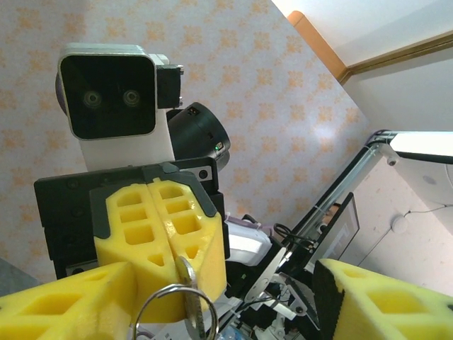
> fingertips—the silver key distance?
0.7 in
